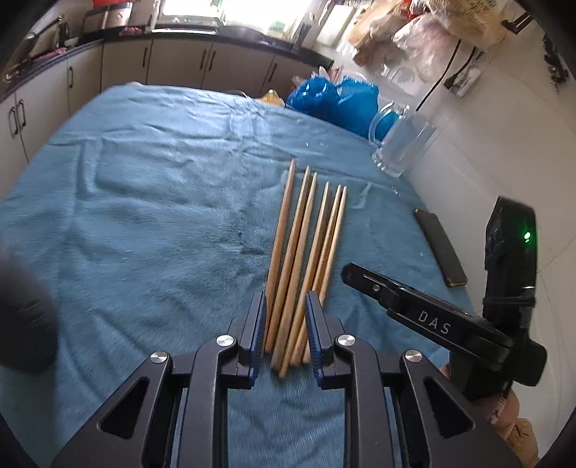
Compared with the phone at pixel x=441, y=248, is the blue cloth at pixel x=144, y=202 farther from the camera? Return a boolean.
False
Checking: how far is pixel x=354, y=139 from my camera right now? No need to be exact.
46 centimeters.
Is the gap between the camera and pixel x=160, y=186 smaller than 30 centimeters? Return a boolean.
True
In three-dimensional space, how far apart are pixel x=341, y=288 and the blue cloth at pixel x=144, y=202? No need to be exact.
20 centimeters.
dist pixel x=160, y=186 to the phone at pixel x=441, y=248? No need to be exact.
42 centimeters.
Checking: how far is pixel x=125, y=335 from my camera right now? No need to be exact.
11 centimeters.
